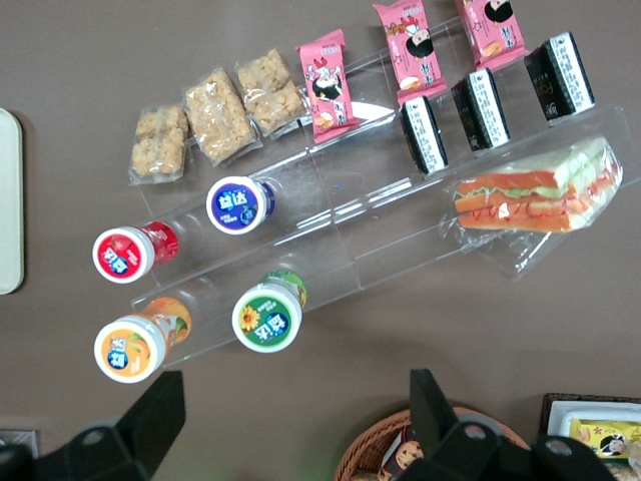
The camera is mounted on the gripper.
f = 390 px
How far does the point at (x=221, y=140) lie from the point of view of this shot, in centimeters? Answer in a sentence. In this image, the depth of the point at (x=221, y=140) is roughly 47.7 cm.
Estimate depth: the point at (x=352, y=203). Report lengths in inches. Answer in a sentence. Measured from the camera, the point at (x=352, y=203) is 20.7 in away.
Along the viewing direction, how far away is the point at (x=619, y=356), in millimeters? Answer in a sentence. The camera is separated from the point at (x=619, y=356) by 539 mm.
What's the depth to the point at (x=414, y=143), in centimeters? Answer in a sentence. The point at (x=414, y=143) sits 38.2 cm from the camera.
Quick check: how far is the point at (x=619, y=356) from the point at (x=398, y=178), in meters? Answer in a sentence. The estimated distance from the point at (x=398, y=178) to the point at (x=619, y=356) is 0.402 m.
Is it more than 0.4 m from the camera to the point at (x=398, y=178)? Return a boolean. true
